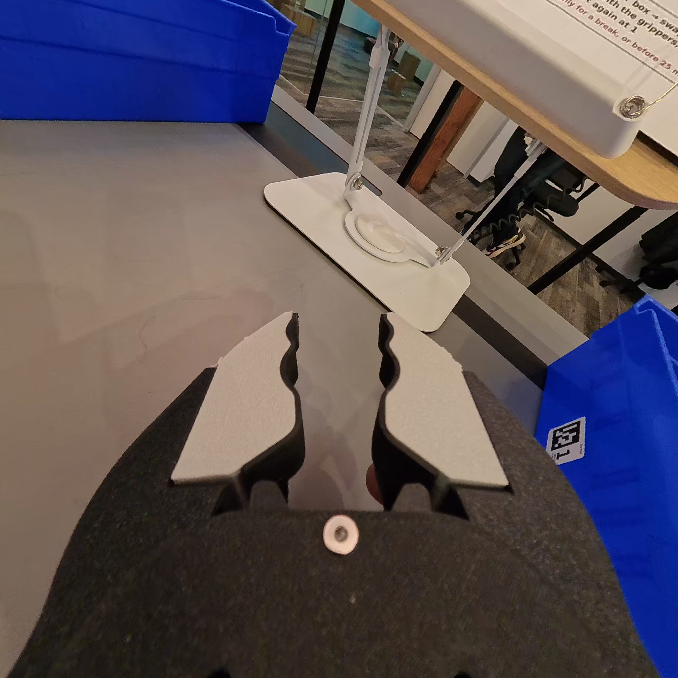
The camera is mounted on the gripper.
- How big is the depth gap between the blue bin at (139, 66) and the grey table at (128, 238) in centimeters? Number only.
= 4.5
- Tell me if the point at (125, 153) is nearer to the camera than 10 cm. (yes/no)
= no
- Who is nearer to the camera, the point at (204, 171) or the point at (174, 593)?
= point at (174, 593)
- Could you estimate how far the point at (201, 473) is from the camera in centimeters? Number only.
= 6.2
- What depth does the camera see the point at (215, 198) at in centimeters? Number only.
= 25.6
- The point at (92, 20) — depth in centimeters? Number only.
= 20.2
